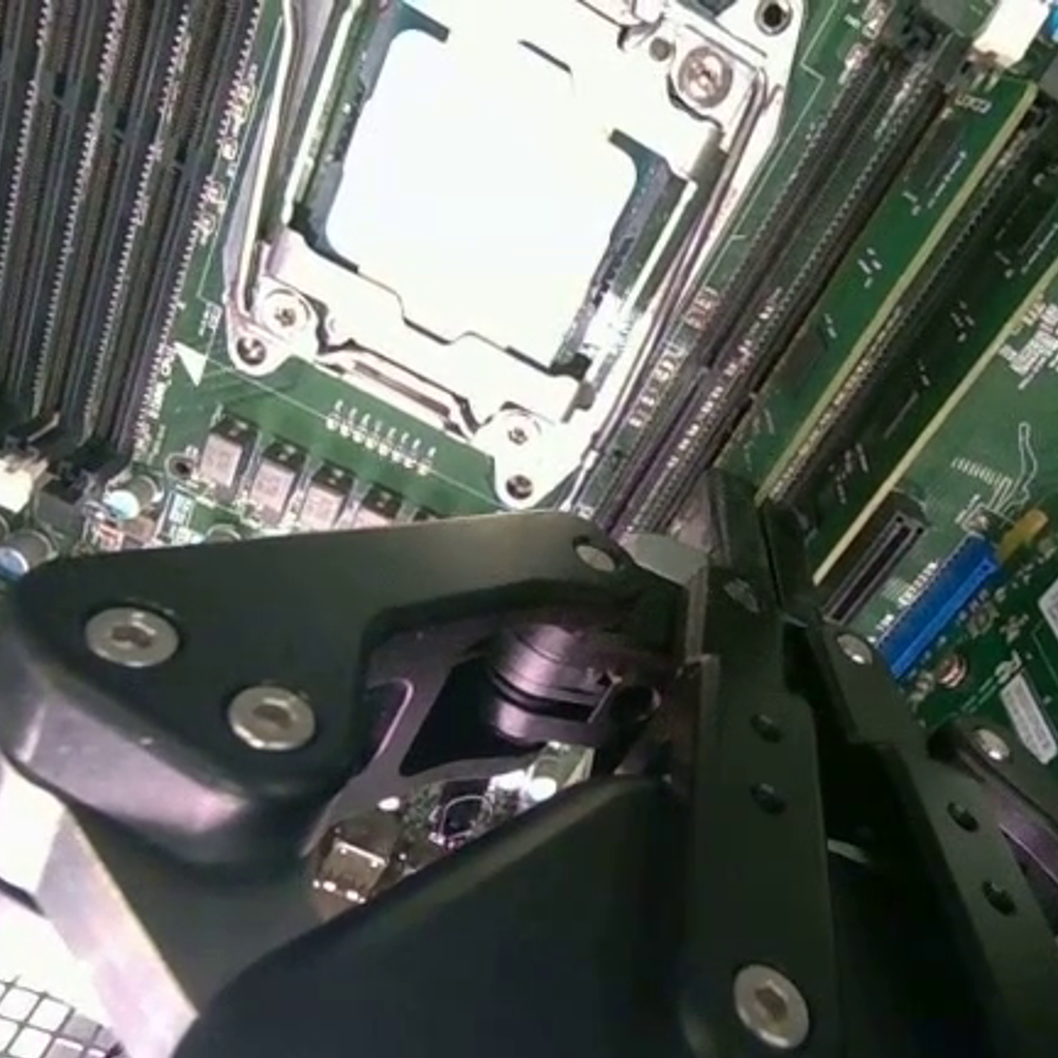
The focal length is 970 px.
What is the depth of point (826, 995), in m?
0.069
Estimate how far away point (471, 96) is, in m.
0.152
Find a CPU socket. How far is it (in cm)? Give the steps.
Position in the image: (493, 184)
Edges: (261, 150), (701, 267)
Size in pixels = √((701 − 261)² + (267 − 150)²) = 455 px
Actual size ≈ 7.7 cm
Distance from the camera = focal length × actual size / size in pixels = 970 × 7.7 / 455 = 16.4 cm
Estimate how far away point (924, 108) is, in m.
0.154
